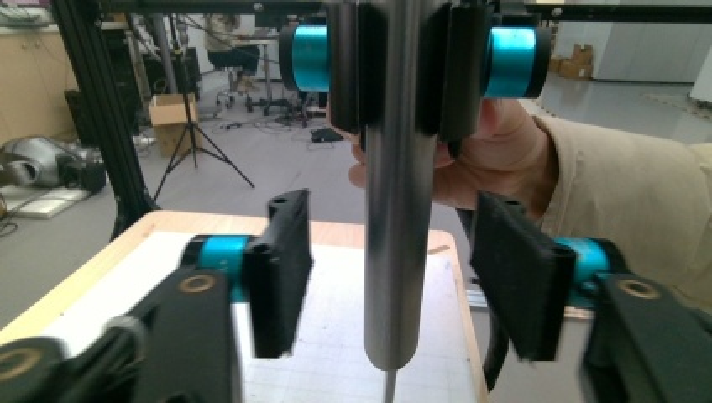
Query: How much more depth does pixel (89,153) have than pixel (299,358) (cm)?
Result: 184
Query: how far past pixel (219,281) is pixel (296,31), depth-wise
In cm, please.
Result: 5
Query: At what distance from the camera does pixel (329,131) appear (cm)?
Result: 313
